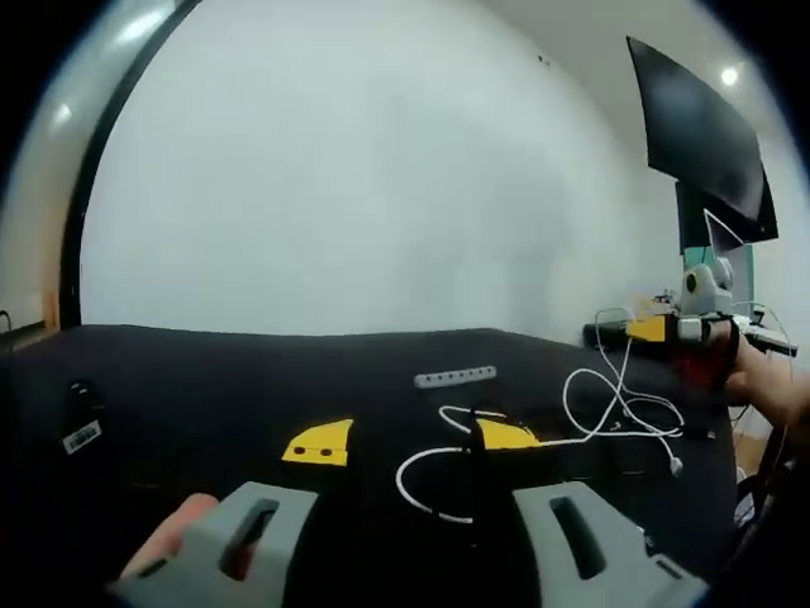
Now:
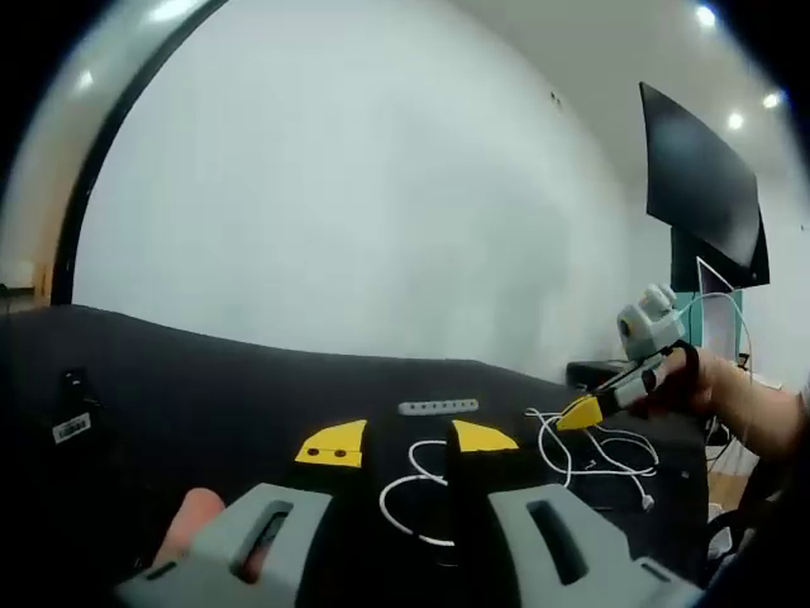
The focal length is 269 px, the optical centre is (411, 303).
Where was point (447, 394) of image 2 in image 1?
[463, 364]
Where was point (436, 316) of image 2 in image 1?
[444, 285]
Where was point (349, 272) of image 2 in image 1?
[351, 251]
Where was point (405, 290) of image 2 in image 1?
[410, 262]
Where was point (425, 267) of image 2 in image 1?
[428, 237]
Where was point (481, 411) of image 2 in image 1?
[499, 378]
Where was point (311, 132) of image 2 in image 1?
[294, 118]
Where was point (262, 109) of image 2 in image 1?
[241, 105]
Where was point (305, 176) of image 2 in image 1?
[294, 162]
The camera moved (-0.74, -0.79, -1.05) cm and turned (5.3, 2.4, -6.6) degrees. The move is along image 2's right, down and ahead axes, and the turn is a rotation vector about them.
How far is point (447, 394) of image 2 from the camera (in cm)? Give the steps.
In image 1: (463, 364)
Lens distortion: small
Without the rotation = (463, 364) rotated by (-5.3, -2.4, 6.6) degrees = (444, 395)
Shift in x = 444 - 447 = -3 px, too small to triangulate
Depth by eye ≈ 41.6 cm
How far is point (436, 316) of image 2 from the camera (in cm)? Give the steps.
In image 1: (444, 285)
Lens distortion: small
Without the rotation = (444, 285) rotated by (-5.3, -2.4, 6.6) degrees = (433, 313)
Shift in x = 433 - 436 = -3 px, too small to triangulate
Depth by eye ≈ 72.8 cm
